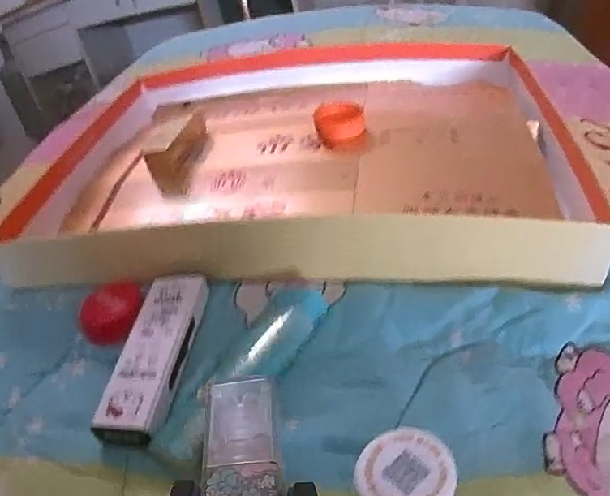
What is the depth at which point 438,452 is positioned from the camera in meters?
0.129

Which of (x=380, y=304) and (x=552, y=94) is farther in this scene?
(x=552, y=94)

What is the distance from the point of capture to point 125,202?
0.946 feet

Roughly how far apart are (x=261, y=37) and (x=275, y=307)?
1.532 feet

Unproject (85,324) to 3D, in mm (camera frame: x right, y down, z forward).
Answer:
(-95, 31, 202)

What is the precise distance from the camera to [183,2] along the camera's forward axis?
1.610 meters

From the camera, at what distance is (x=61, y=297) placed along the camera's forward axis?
0.757ft

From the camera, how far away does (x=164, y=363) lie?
0.573 ft

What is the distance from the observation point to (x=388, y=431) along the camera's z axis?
150mm

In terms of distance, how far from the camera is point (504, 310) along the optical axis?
0.591ft

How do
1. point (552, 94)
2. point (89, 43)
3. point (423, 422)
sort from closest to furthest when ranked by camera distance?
point (423, 422) → point (552, 94) → point (89, 43)

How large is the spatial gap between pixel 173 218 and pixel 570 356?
0.203 m

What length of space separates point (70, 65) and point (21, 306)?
1.994 metres

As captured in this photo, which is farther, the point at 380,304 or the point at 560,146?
the point at 560,146

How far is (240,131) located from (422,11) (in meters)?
0.393

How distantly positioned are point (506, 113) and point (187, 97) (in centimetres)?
25.0

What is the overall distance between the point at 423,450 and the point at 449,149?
0.617 ft

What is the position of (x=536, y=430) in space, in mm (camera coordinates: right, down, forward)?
(76, 54, 142)

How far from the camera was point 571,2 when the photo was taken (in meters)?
1.289

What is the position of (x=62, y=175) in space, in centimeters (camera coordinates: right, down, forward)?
(-15.4, -5.3, 29.8)

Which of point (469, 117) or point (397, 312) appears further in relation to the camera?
point (469, 117)

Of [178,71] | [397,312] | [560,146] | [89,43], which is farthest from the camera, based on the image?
[89,43]

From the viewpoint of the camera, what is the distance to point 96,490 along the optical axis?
0.146m
